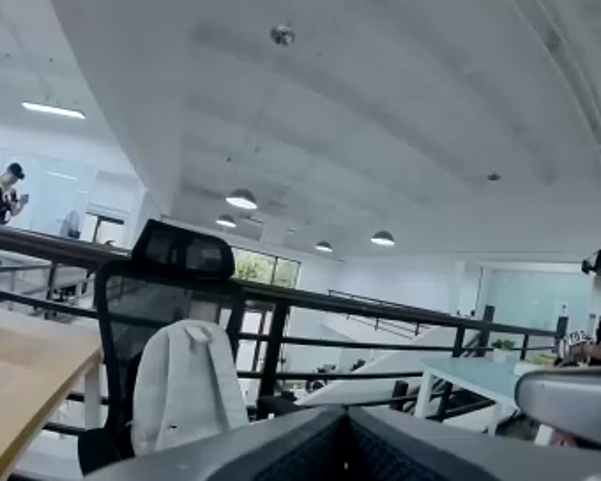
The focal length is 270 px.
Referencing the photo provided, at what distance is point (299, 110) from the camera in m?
4.045

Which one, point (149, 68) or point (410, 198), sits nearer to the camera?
point (149, 68)

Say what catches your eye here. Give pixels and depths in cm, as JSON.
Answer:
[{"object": "backpack", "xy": [186, 382], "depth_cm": 61.6}]

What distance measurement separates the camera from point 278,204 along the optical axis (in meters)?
6.877

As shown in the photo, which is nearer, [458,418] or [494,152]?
[458,418]

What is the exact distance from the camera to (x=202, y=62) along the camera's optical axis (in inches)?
131.90

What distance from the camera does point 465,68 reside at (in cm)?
243.6

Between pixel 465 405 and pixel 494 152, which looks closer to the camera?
pixel 465 405

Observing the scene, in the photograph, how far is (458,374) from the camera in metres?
1.218

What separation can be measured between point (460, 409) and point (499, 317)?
4.014 meters

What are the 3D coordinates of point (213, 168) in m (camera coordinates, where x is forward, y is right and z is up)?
(5.898, -1.952, 1.606)

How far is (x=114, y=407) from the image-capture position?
24.88 inches

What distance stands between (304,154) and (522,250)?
15.270 feet

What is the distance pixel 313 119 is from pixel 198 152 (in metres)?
2.606

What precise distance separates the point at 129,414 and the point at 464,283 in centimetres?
646.9

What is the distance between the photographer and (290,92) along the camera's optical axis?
146.07 inches

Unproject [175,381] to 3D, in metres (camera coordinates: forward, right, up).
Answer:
(0.590, -0.320, -0.340)

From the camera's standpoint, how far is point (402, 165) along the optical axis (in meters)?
4.735
